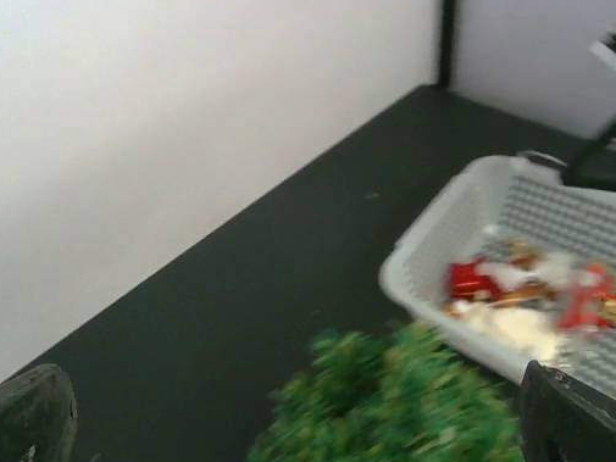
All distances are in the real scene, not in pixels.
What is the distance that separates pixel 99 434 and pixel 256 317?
0.757 ft

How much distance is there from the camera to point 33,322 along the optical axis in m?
0.613

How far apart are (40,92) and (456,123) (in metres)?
0.662

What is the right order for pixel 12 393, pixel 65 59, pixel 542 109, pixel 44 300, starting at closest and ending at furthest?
1. pixel 12 393
2. pixel 65 59
3. pixel 44 300
4. pixel 542 109

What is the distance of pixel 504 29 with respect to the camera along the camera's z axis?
33.17 inches

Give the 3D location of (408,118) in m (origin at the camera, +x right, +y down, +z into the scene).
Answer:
(0.185, -0.208, 0.889)

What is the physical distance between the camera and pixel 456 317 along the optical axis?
22.46 inches

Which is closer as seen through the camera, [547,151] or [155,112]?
[155,112]

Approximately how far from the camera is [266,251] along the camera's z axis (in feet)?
2.334

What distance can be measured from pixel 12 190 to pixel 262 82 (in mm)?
355

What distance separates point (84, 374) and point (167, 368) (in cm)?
11.3

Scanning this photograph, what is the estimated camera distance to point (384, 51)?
2.753ft

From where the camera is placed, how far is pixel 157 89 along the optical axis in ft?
1.905

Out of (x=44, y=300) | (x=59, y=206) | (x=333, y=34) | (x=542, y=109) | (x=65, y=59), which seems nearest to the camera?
(x=65, y=59)

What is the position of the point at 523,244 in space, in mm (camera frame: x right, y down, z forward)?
(287, 18, 642)

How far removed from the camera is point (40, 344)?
636 millimetres

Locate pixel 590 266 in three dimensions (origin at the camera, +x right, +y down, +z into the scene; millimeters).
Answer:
(345, 43, 588)

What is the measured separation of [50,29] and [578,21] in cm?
74.5

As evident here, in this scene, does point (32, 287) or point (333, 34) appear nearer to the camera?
point (32, 287)

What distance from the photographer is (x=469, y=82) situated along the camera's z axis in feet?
3.155

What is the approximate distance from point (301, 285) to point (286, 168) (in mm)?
235

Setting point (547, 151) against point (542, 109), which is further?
point (542, 109)

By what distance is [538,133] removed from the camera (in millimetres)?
811
